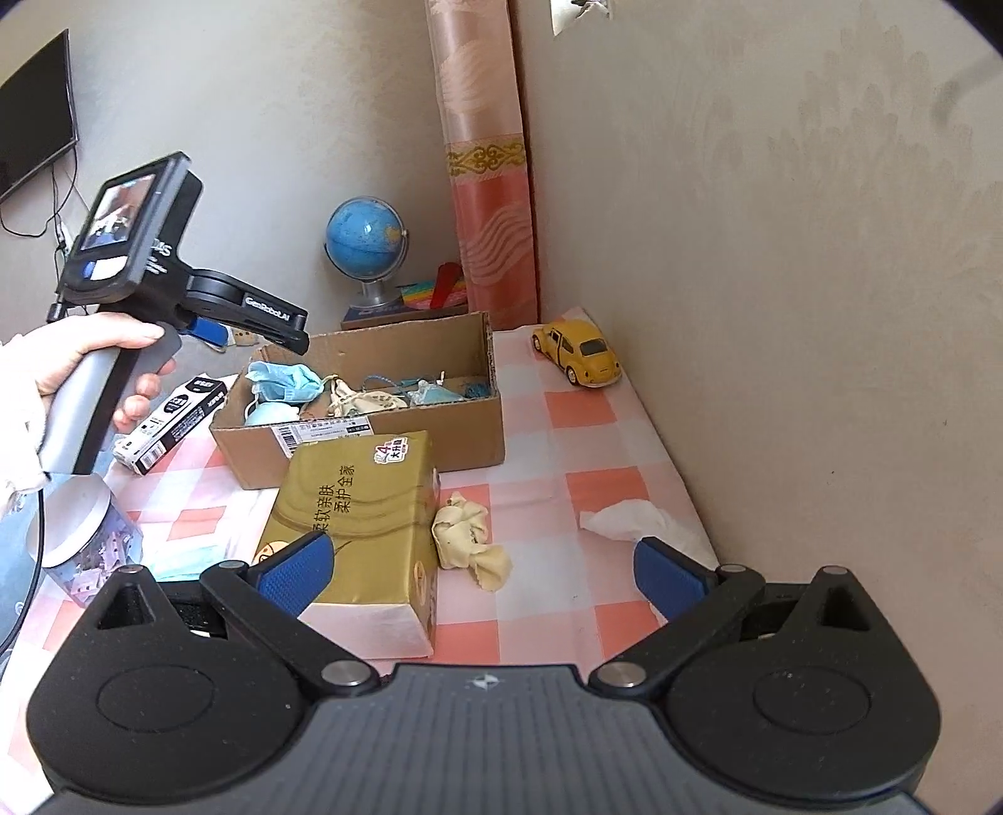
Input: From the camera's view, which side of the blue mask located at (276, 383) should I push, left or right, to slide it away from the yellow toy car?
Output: Right.
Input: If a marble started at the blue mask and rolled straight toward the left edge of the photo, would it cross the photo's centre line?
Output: No.
